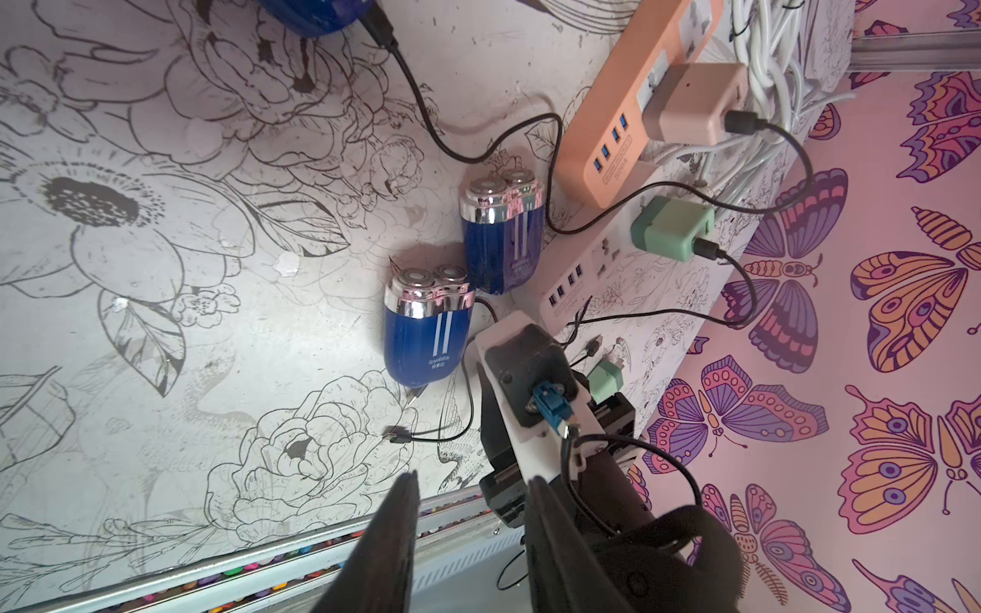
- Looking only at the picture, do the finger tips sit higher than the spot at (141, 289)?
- No.
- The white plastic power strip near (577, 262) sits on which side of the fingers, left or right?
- Right, judging by the image.
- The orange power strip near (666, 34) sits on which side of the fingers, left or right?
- Right, judging by the image.
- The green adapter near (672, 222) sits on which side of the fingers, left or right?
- Right, judging by the image.
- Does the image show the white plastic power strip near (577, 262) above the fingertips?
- Yes.
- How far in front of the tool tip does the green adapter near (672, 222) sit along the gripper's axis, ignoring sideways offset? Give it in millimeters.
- It's 208 millimeters.
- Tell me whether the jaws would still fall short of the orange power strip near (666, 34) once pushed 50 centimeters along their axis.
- No.
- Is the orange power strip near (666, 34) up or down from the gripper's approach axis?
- Go up.
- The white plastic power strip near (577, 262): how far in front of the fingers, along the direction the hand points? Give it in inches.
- About 7.4 inches along the axis.
